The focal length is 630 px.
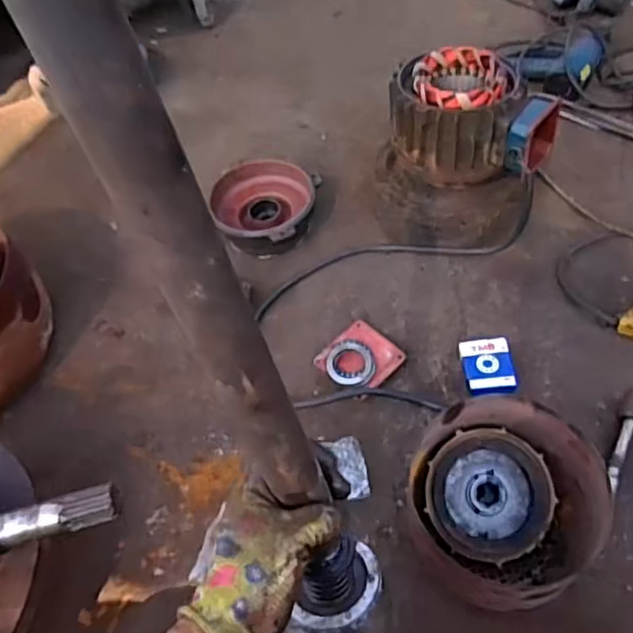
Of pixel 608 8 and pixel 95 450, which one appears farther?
pixel 608 8

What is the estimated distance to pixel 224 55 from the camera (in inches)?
57.93

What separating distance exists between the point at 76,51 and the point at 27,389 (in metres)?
0.788

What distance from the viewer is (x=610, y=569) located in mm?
687

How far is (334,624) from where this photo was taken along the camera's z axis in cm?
52.0

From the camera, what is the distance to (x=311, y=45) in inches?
58.42

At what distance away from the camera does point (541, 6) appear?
4.567ft

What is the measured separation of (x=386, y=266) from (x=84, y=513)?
1.872 ft

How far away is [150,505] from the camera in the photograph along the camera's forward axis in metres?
0.814

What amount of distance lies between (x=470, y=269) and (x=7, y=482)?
688 millimetres

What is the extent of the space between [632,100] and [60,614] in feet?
4.050

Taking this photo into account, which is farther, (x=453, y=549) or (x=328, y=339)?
(x=328, y=339)

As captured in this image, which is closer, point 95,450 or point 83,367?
point 95,450

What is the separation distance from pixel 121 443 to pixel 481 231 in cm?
59.4

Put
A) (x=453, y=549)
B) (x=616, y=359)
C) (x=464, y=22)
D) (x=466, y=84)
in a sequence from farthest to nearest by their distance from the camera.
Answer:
1. (x=464, y=22)
2. (x=466, y=84)
3. (x=616, y=359)
4. (x=453, y=549)

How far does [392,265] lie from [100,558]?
573 mm

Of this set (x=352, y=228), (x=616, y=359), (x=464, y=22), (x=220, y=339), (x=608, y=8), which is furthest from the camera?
(x=464, y=22)

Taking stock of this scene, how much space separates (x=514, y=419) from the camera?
0.715 metres

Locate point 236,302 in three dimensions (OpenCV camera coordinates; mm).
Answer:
(-40, -8, 329)

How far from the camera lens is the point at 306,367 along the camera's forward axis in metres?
0.900

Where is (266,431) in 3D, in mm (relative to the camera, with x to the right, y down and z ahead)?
(-30, 71, 394)

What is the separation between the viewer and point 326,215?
43.12 inches

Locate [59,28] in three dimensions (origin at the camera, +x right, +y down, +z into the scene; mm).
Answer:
(-92, -104, 234)
